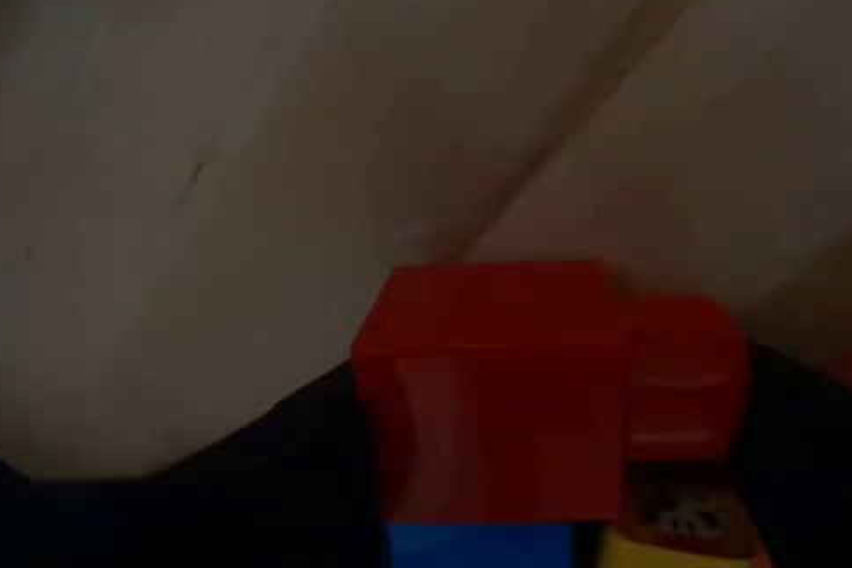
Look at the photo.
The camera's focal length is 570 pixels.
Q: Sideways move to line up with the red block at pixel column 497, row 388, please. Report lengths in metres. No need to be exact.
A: The horizontal offset in the image from the tool tip to the red block at pixel column 497, row 388 is 0.01 metres left.
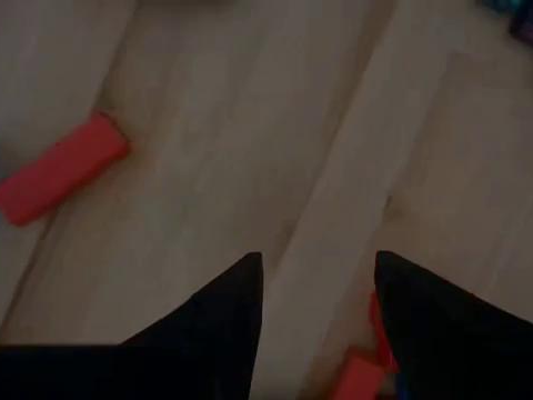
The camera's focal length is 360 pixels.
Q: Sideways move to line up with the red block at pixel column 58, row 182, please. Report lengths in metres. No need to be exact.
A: The horizontal offset in the image from the tool tip to the red block at pixel column 58, row 182 is 0.14 metres left.
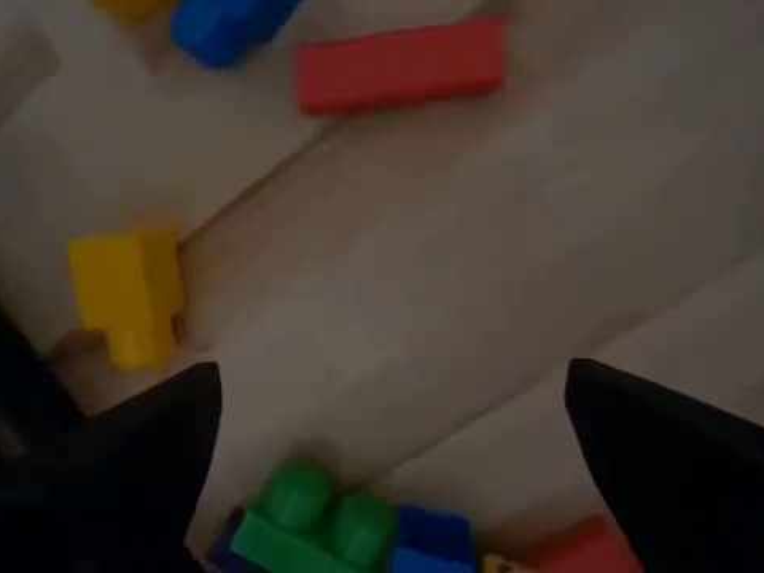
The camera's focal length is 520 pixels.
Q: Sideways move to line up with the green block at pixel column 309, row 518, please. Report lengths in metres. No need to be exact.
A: The horizontal offset in the image from the tool tip to the green block at pixel column 309, row 518 is 0.03 metres left.
